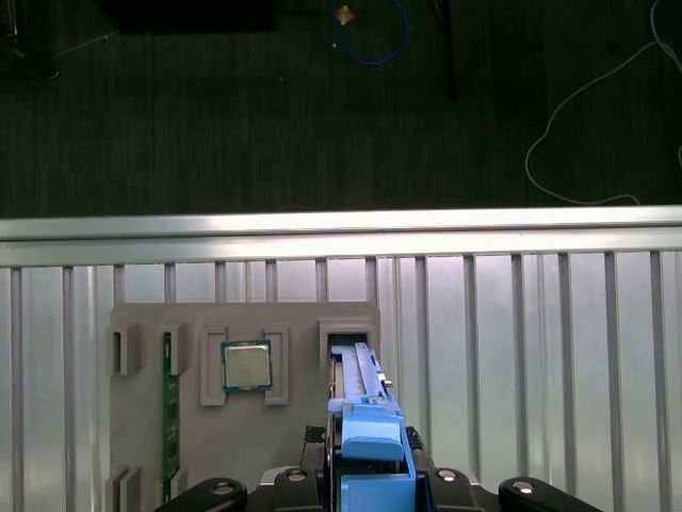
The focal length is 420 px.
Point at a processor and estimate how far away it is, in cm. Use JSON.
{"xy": [245, 367], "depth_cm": 31.1}
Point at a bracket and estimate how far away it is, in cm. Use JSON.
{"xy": [367, 449], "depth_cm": 11.4}
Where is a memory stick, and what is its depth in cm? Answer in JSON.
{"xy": [168, 416], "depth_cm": 30.4}
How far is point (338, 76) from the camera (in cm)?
114.2
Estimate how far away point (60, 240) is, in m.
0.326
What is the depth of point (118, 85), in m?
1.109
